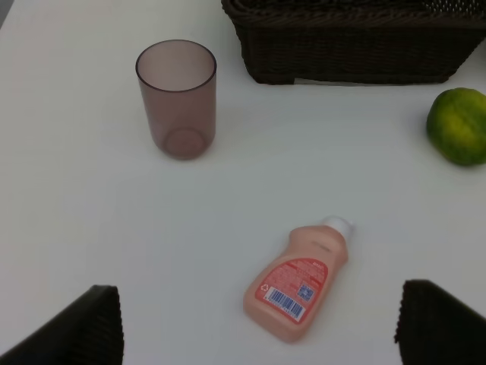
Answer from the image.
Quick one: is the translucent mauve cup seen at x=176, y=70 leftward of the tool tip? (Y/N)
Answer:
Y
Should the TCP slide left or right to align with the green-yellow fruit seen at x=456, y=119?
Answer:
right
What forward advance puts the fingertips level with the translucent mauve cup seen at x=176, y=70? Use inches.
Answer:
13.5 in
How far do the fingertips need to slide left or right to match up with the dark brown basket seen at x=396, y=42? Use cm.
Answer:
right by 15.1 cm
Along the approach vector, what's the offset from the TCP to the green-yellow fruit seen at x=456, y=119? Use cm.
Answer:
33.6 cm
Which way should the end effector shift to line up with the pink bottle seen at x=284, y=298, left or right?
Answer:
right
